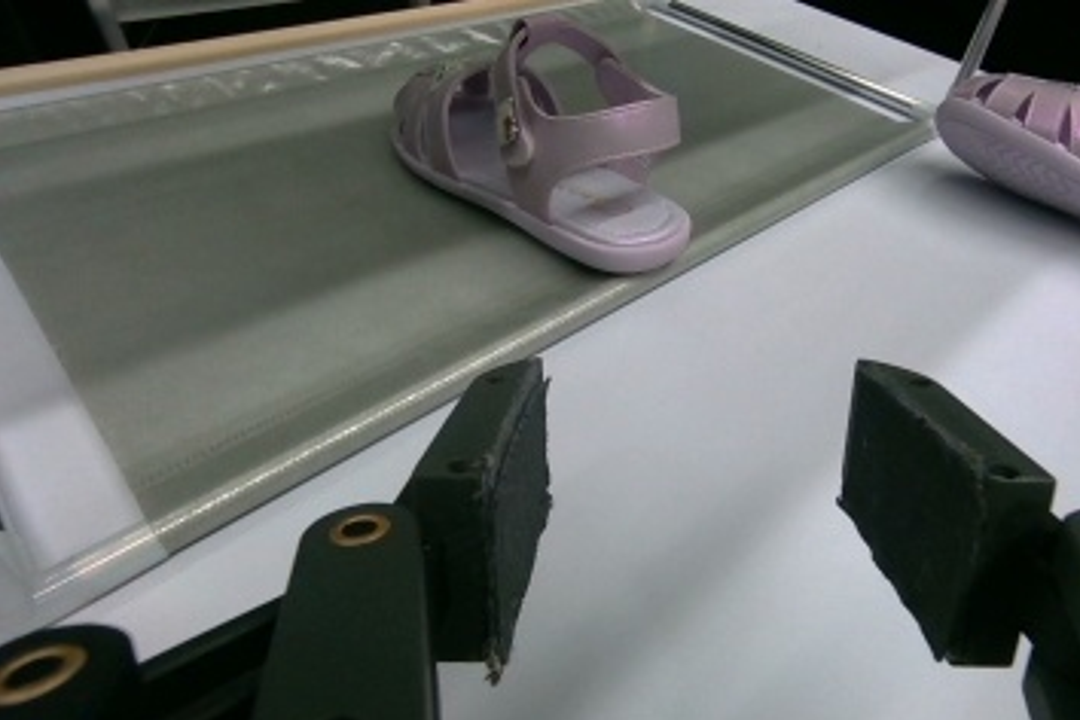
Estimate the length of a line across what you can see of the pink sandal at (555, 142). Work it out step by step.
Physical span: about 8.2 cm
Endpoints: (513, 223), (606, 48)
Span in the image = sqrt((606 - 513)^2 + (223 - 48)^2) = 198 px
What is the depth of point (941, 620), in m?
0.078
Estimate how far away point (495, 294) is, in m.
0.253
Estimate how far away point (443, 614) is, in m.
0.073
